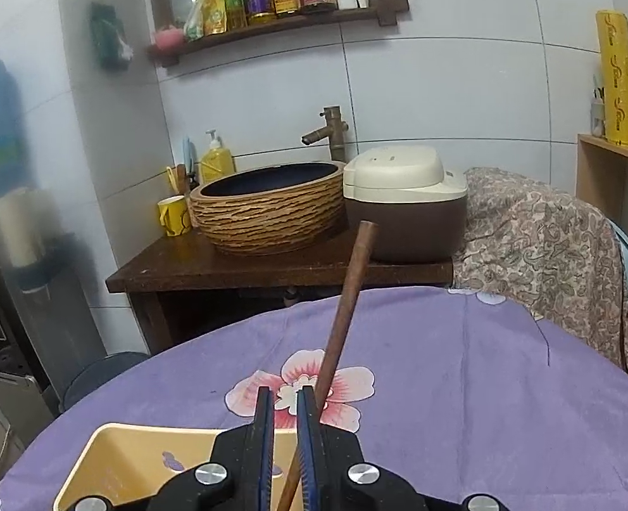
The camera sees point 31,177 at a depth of 0.838 m.
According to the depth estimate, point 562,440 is 0.289 m from the camera.
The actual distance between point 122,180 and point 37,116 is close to 0.308 m.
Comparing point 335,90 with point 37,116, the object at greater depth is point 335,90.
